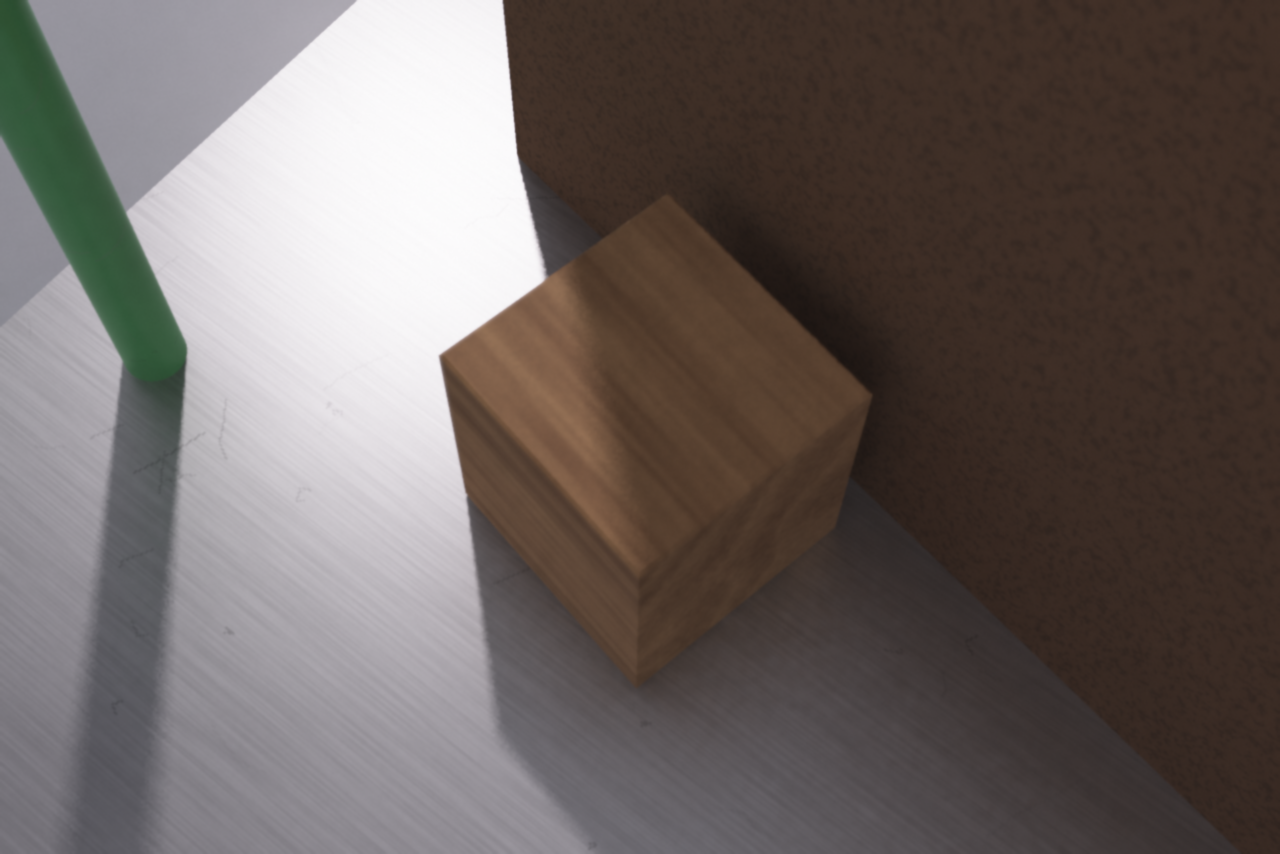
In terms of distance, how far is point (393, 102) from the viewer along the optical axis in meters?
0.34

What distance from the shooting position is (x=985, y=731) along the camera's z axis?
28.0cm

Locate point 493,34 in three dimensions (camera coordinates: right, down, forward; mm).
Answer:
(-29, -78, 342)

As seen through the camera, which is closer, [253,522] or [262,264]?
[253,522]

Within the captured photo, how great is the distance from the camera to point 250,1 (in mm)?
347

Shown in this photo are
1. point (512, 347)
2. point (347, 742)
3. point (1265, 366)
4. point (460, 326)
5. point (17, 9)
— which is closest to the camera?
point (1265, 366)

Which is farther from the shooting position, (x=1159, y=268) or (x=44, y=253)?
(x=44, y=253)

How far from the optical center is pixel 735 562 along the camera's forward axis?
26.7cm

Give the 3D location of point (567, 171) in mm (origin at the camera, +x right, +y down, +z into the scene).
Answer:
(-13, -47, 314)

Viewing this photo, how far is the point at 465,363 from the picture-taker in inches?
9.93

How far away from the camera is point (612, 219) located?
1.023 feet

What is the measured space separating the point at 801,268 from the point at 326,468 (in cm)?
9.2

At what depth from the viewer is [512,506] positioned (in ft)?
0.90

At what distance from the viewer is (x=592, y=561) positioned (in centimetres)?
25.4

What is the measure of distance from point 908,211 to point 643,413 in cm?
4.8

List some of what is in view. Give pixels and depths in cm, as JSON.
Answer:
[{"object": "block", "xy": [653, 434], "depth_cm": 24.7}]

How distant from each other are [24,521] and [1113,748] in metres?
0.19

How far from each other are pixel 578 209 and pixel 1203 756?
146mm
